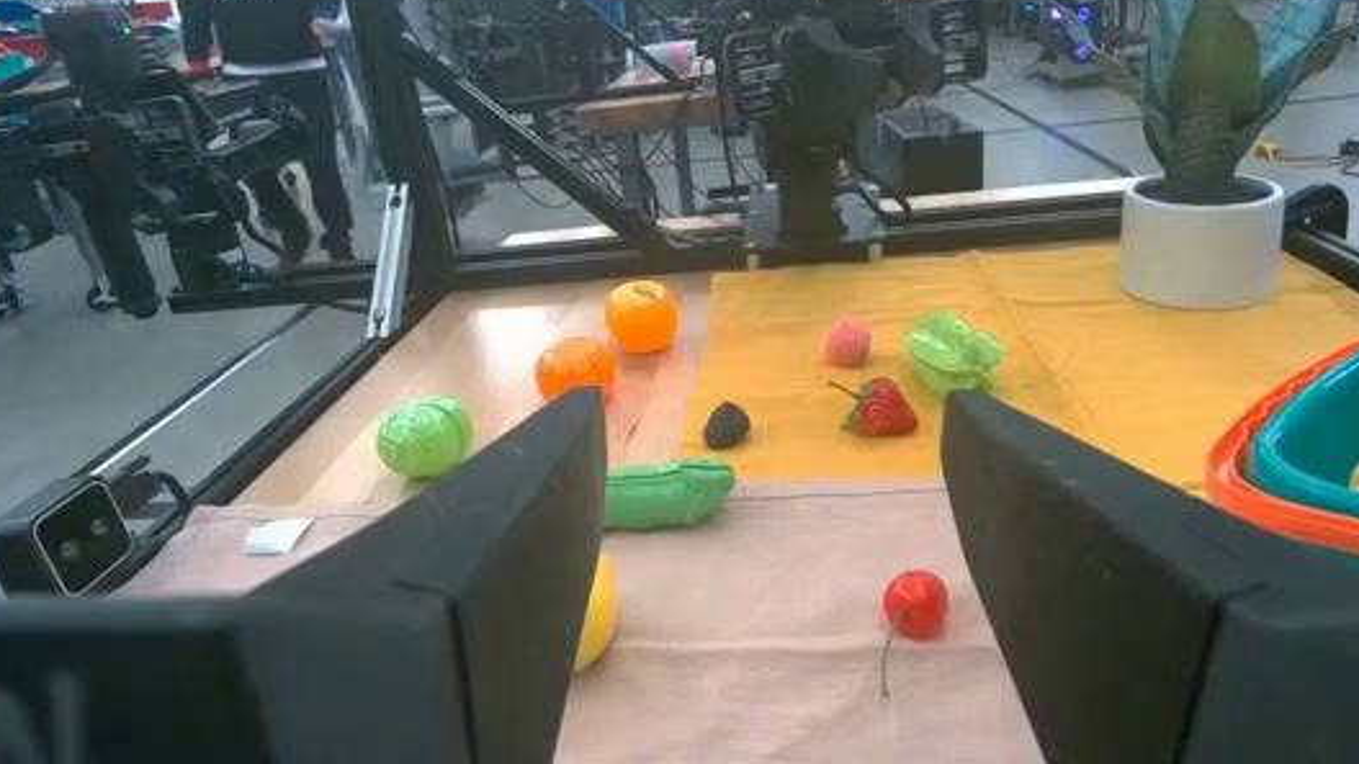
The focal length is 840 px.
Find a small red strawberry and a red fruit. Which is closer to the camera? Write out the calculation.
Small red strawberry: pixel (881, 415), depth ≈ 45.8 cm
Red fruit: pixel (917, 592), depth ≈ 32.3 cm
Comparison: 32.3 < 45.8
Closer to the camera: red fruit
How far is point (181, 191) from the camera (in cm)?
78.3
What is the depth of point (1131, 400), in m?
0.47
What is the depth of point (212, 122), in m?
0.78
